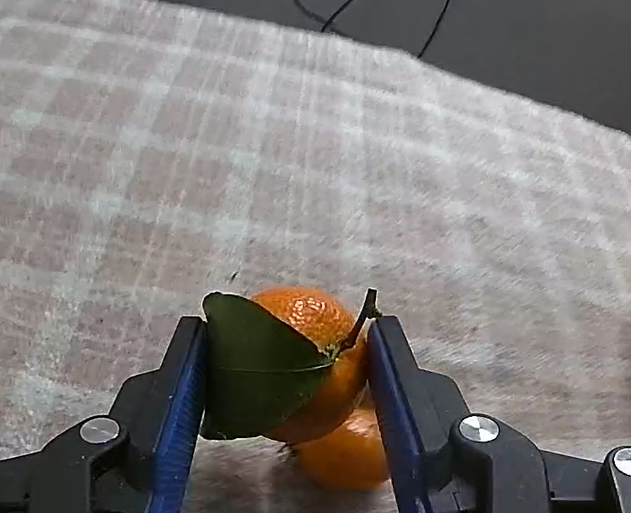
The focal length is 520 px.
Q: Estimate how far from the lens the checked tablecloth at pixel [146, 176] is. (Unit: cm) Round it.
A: Estimated at 20 cm.
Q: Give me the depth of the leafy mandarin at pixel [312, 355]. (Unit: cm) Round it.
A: Estimated at 11 cm.
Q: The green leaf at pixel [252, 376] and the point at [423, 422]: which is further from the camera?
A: It would be the green leaf at pixel [252, 376].
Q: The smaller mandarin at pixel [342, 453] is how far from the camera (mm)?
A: About 133 mm.
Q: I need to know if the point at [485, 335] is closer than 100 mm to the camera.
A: no
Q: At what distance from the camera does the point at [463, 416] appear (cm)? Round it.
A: Estimated at 9 cm.
